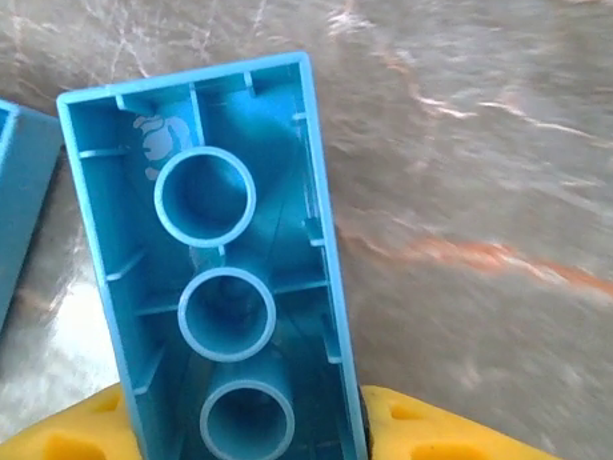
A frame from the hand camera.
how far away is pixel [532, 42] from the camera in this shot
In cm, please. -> 10.9cm.
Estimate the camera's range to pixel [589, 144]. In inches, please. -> 4.3in.
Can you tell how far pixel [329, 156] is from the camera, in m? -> 0.110m.
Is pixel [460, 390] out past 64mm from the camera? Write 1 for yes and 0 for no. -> 1
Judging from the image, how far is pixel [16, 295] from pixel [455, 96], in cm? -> 10.4cm.
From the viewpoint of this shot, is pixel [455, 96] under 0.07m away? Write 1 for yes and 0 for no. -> 0
